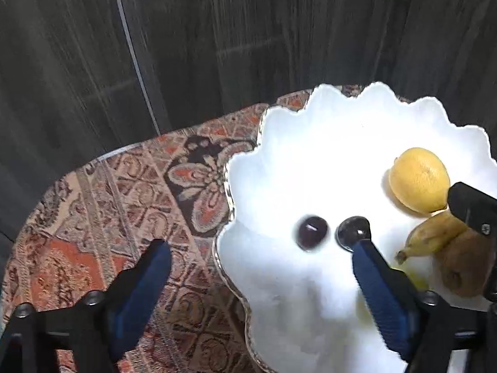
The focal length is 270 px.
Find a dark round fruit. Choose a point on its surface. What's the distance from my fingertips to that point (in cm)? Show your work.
Where the fingertips would meet: at (261, 240), depth ≈ 13.1 cm
Dark round fruit: at (352, 230), depth ≈ 20.3 cm
Ahead = object depth - fingertip depth = 20.3 - 13.1 = 7.2 cm
Right of the fingertips ≈ 7.2 cm
Down from the fingertips ≈ 1.3 cm
Total distance = √(ahead² + right² + down²) = √(7.2² + 7.2² + 1.3²) = 10.3 cm
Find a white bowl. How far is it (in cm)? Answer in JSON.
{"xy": [322, 159], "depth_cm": 24.9}
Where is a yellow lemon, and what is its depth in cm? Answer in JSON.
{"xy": [419, 181], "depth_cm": 20.1}
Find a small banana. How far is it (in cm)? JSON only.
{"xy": [439, 230], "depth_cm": 19.2}
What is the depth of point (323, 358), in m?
0.142
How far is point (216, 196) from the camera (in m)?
0.250
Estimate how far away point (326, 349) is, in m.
0.153
